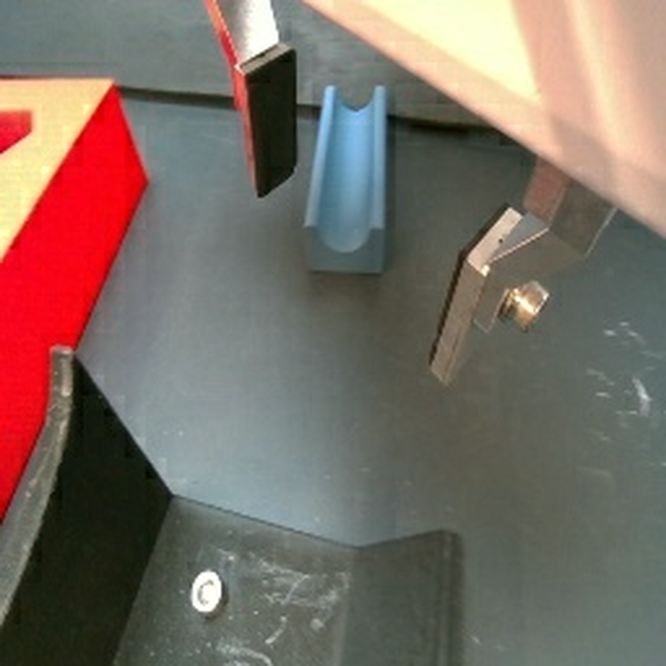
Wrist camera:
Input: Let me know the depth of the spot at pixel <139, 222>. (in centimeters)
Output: From where the picture was taken, the spot at pixel <139, 222> is about 23.8 centimeters away.
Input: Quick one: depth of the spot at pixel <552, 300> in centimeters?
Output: The camera is separated from the spot at pixel <552, 300> by 19.3 centimeters.
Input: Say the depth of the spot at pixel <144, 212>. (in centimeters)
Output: The depth at the spot at pixel <144, 212> is 24.3 centimeters.
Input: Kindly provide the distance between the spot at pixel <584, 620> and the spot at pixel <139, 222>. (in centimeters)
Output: Going straight from the spot at pixel <584, 620> to the spot at pixel <139, 222> covers 25.1 centimeters.
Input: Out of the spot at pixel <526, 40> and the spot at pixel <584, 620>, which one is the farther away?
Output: In terms of distance to the camera, between the spot at pixel <526, 40> and the spot at pixel <584, 620> the larger belongs to the spot at pixel <584, 620>.
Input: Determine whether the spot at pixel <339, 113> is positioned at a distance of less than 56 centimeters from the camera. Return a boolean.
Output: true
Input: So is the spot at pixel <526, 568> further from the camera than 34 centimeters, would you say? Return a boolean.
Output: false
